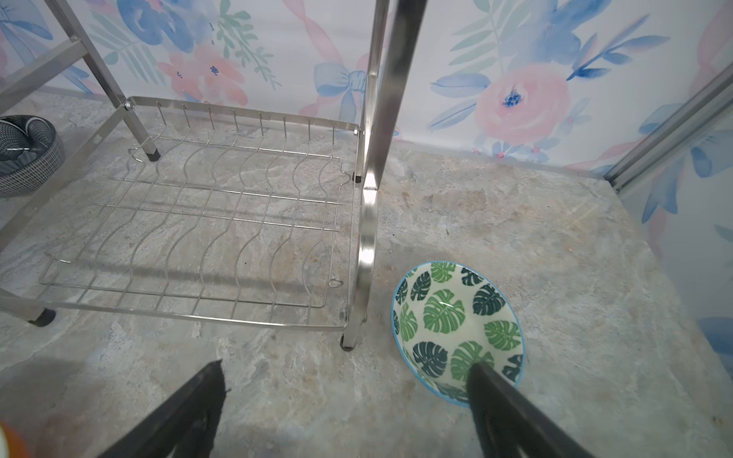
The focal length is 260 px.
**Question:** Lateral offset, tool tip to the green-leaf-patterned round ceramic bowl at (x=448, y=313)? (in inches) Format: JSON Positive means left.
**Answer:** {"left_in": -4.6}

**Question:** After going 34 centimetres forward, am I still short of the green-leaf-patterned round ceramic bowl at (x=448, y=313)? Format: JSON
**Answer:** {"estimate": false}

